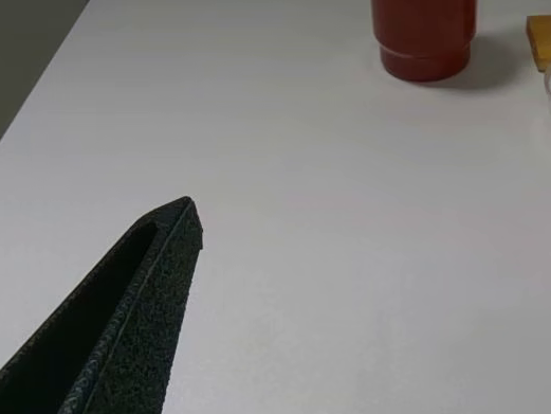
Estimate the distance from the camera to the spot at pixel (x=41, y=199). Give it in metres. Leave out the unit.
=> 0.474
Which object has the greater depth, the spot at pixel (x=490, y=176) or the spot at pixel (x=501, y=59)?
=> spot at pixel (x=501, y=59)
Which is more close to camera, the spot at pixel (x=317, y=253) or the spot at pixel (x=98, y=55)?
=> spot at pixel (x=317, y=253)
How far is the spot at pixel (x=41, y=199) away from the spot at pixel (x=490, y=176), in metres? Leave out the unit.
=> 0.287
